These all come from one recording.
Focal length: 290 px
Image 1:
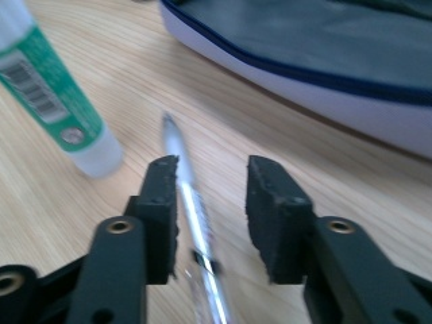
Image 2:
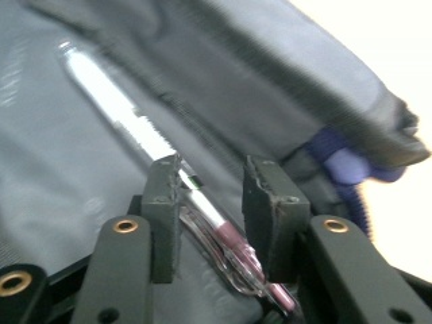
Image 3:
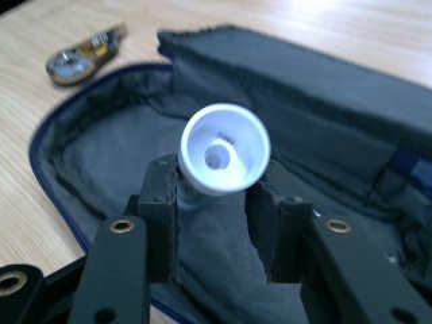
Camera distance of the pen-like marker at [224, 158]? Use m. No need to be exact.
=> 0.10 m.
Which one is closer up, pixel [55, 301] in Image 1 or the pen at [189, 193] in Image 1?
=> Pixel [55, 301] in Image 1.
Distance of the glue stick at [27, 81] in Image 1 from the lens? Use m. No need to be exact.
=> 0.10 m.
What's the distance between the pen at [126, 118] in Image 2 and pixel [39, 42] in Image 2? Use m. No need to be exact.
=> 0.06 m.
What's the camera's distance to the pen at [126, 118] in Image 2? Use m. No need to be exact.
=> 0.12 m.
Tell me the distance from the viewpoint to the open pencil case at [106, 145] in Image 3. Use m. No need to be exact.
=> 0.20 m.
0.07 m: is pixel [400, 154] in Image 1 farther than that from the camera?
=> Yes.
